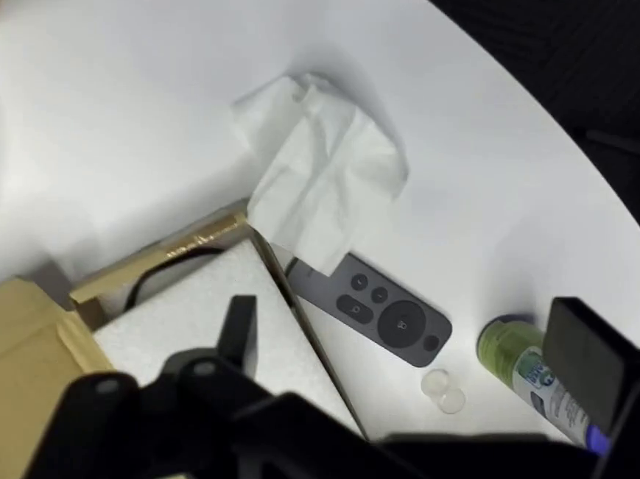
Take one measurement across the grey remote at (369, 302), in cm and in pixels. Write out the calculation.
True size ≈ 4.6 cm
Endpoints: (353, 328), (385, 277)
Size in the image = √((385 - 353)² + (328 - 277)²) = 60 px
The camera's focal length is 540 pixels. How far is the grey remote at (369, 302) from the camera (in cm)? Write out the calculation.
Distance from the camera = focal length · true size / size in the image = 540 · 4.6 / 60 = 41.4 cm
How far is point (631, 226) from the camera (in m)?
0.44
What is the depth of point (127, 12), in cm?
34.3
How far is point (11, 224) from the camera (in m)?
0.36
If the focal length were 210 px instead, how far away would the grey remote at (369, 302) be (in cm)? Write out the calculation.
Distance from the camera = focal length · true size / size in the image = 210 · 4.6 / 60 = 16.1 cm
